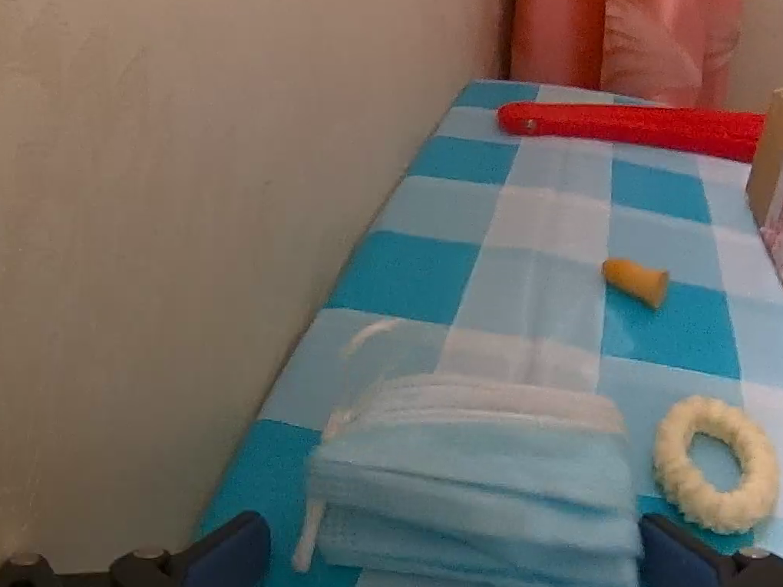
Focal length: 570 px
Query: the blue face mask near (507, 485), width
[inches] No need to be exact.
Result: 2
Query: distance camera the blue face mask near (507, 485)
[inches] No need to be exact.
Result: 5
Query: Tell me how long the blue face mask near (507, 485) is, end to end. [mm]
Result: 81
